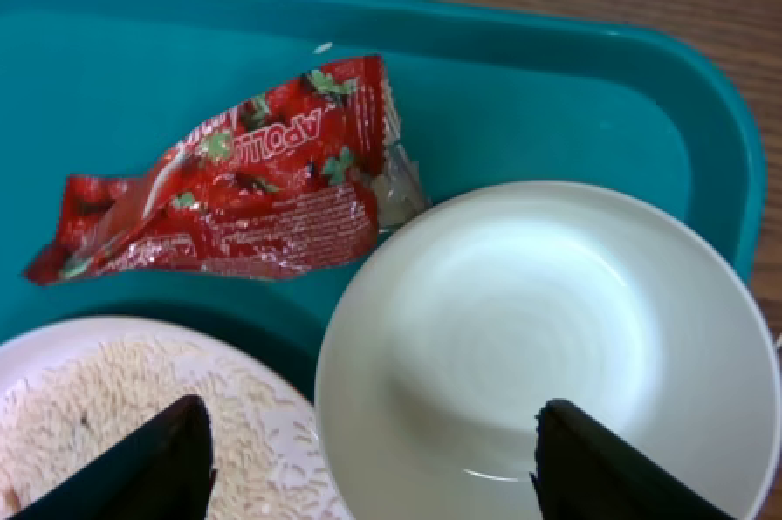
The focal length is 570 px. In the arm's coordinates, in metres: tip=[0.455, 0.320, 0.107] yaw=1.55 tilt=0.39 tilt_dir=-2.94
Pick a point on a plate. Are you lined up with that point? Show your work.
Plate: pixel (60, 391)
Spot straight below the gripper: (400, 305)
Gap right in the picture ≈ -0.122 m
Gap up in the picture ≈ -0.033 m
Picture right, in the arm's axes = (cos(yaw), sin(yaw)) = (cos(1.55), sin(1.55)) = (0.021, 1.000)
Picture up, in the arm's axes = (-sin(yaw), cos(yaw)) = (-1.000, 0.021)
Move = gap right × picture right + gap up × picture up = -0.122 × (0.021, 1.000) + (-0.033) × (-1.000, 0.021) = (0.030, -0.123) m
Goal = tip + move = (0.455, 0.320) + (0.030, -0.123) = (0.485, 0.197) m
Distance to move = √(0.030² + (-0.123)²) = 0.127 m
Lined up (within 0.02 m)? 0.127 ≥ 0.02, so no
